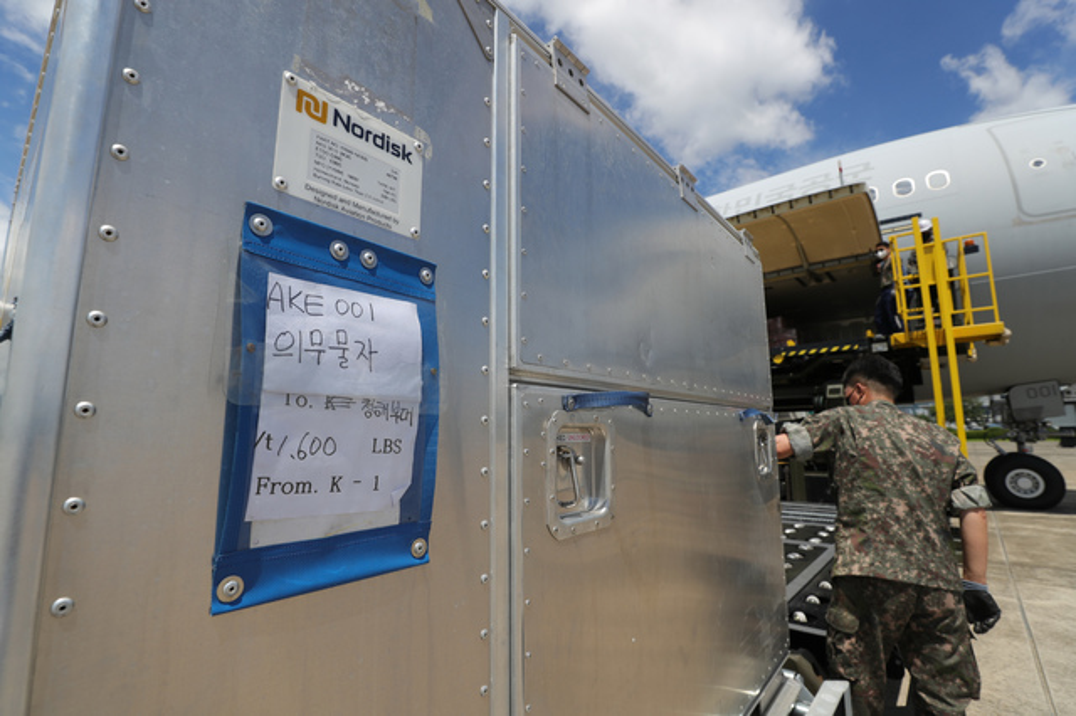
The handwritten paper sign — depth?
Somewhere near 72.6 cm.
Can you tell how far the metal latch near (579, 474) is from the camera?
It's 103.9 cm away.
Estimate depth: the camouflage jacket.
173.0 cm from the camera.
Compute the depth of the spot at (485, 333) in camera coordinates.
The camera is 89.6 cm from the spot at (485, 333).
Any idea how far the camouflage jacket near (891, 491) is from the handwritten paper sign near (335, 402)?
Somewhere around 159.8 cm.
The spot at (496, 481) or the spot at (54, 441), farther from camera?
I think the spot at (496, 481).
